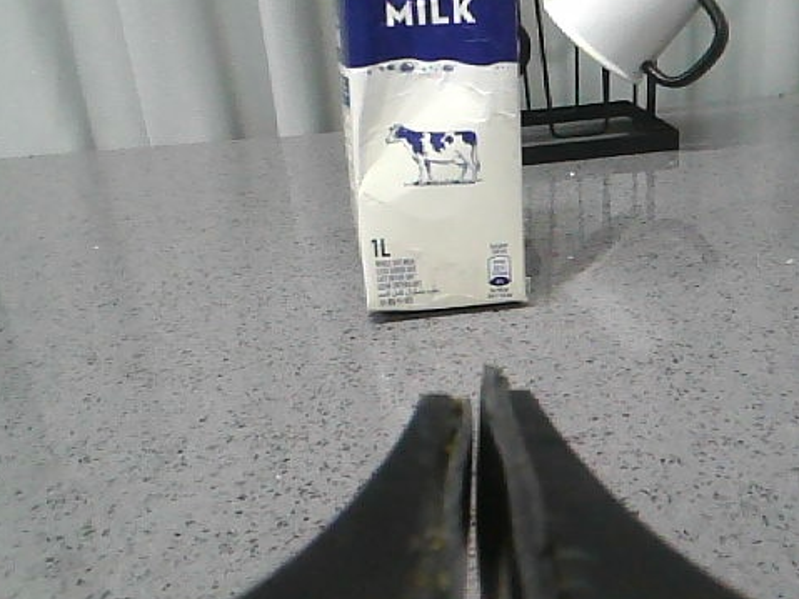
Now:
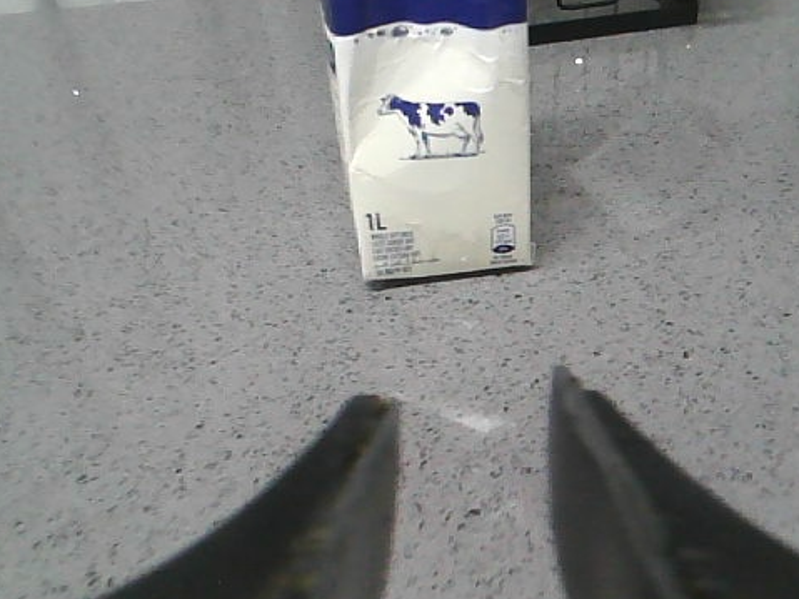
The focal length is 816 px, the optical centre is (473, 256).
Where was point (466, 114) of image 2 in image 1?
[464, 142]
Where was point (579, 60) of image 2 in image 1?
[572, 173]
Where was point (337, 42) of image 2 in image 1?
[352, 74]
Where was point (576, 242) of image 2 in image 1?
[569, 287]
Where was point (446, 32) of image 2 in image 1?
[447, 68]
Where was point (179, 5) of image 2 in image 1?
[208, 147]
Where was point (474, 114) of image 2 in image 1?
[472, 142]
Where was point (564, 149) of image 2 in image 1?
[559, 228]
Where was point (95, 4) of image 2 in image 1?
[132, 148]
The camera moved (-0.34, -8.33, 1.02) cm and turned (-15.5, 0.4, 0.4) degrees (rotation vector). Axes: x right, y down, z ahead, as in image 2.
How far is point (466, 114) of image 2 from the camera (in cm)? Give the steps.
Same point in image 1: (464, 142)
Lens distortion: small
Without the rotation = (464, 142) rotated by (15.5, -0.4, -0.4) degrees = (456, -98)
Disparity in y = -98 − 114 = -212 px
Pixels from centre = -98 − 256 = -354 px
Depth = (focal length × move down − pixels from centre × move ahead) ÷ disparity = (816 × (-8.33) − (-354) × 1.02) ÷ (-212) = (-6797.28 − (-361.08)) ÷ (-212) = -6436.2 ÷ (-212) = 30.4 cm
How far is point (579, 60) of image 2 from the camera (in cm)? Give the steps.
Same point in image 1: (572, 173)
Lens distortion: small
Without the rotation = (572, 173) rotated by (15.5, -0.4, -0.4) degrees = (571, -63)
Disparity in y = -63 − 60 = -123 px
Pixels from centre = -63 − 256 = -319 px
Depth = (focal length × move down − pixels from centre × move ahead) ÷ disparity = (816 × (-8.33) − (-319) × 1.02) ÷ (-123) = (-6797.28 − (-325.38)) ÷ (-123) = -6471.9 ÷ (-123) = 52.6 cm
